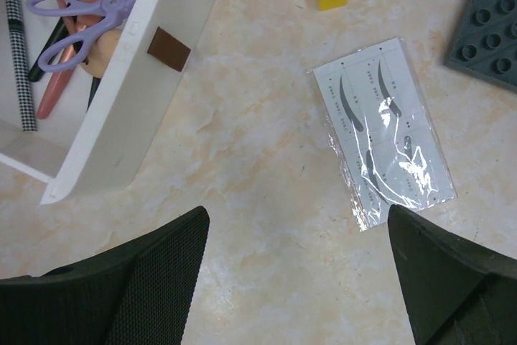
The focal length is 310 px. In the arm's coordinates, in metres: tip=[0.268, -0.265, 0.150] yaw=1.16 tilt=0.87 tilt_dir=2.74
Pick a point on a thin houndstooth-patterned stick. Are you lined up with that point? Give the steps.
Thin houndstooth-patterned stick: at (14, 16)
Where the gripper would land, going straight down: (299, 193)
Offset right in the picture ≈ -0.244 m
Offset up in the picture ≈ 0.151 m
Picture right, in the arm's axes = (cos(yaw), sin(yaw)) = (cos(1.16), sin(1.16)) = (0.399, 0.917)
Picture up, in the arm's axes = (-sin(yaw), cos(yaw)) = (-0.917, 0.399)
Move = offset right × picture right + offset up × picture up = -0.244 × (0.399, 0.917) + 0.151 × (-0.917, 0.399) = (-0.236, -0.163) m
New position = tip + move = (0.268, -0.265) + (-0.236, -0.163) = (0.032, -0.428) m
Distance to move = √((-0.236)² + (-0.163)²) = 0.287 m
Lined up (within 0.02 m)? 0.287 ≥ 0.02, so no
